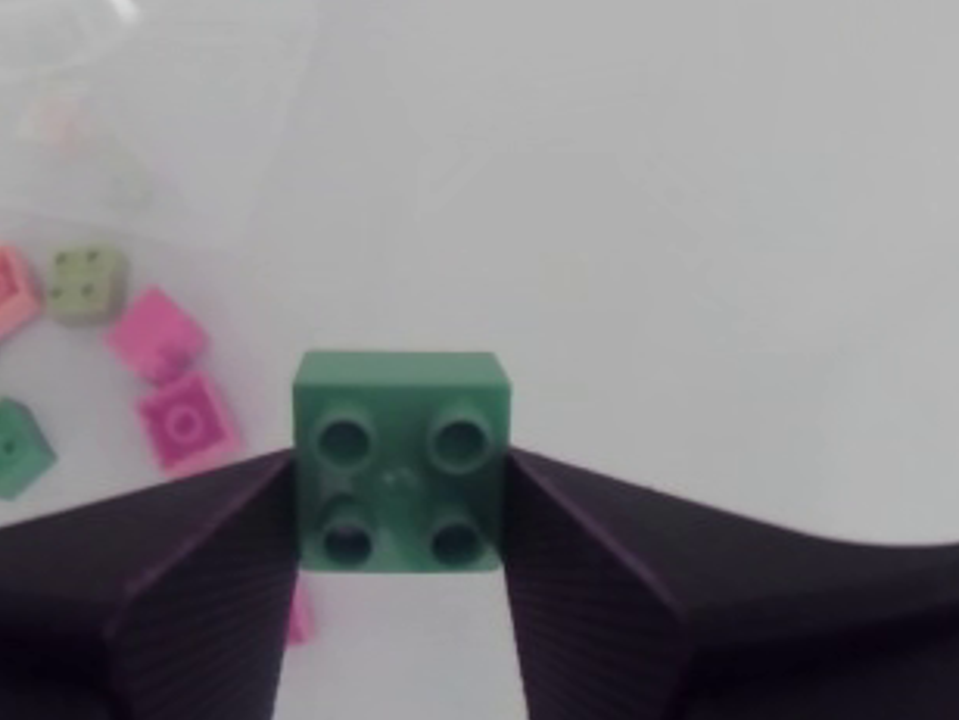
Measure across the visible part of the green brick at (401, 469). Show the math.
True size ~ 3.2 cm
Edges: (401, 353), (401, 571)
Apparent size = 571 - 353 = 218 px
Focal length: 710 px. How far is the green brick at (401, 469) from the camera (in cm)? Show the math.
Depth = focal length * true size / apparent size = 710 * 3.2 / 218 = 10.4 cm
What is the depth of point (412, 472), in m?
0.098
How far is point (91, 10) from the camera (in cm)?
13.8
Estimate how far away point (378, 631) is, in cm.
24.0
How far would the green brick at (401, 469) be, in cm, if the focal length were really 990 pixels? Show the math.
Depth = focal length * true size / apparent size = 990 * 3.2 / 218 = 14.5 cm
